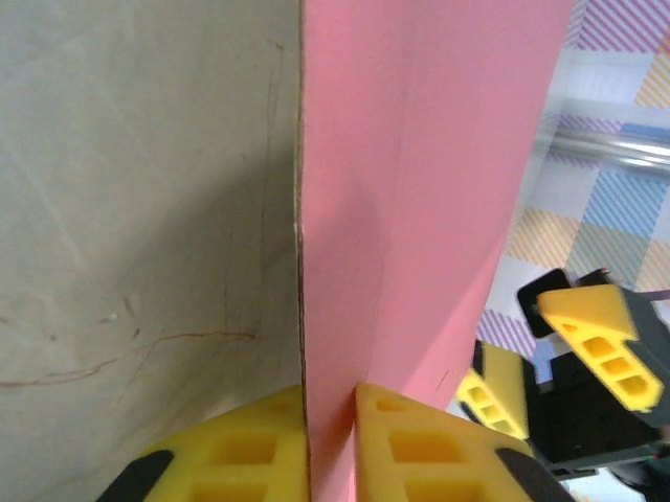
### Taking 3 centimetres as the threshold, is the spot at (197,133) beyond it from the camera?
Yep

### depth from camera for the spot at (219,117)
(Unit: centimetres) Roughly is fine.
Approx. 6 centimetres

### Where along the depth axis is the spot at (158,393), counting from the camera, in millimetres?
Approx. 71 millimetres

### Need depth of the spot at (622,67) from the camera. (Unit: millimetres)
Approx. 499 millimetres

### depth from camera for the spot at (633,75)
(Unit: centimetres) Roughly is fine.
Approx. 50 centimetres

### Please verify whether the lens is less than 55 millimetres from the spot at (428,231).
Nope

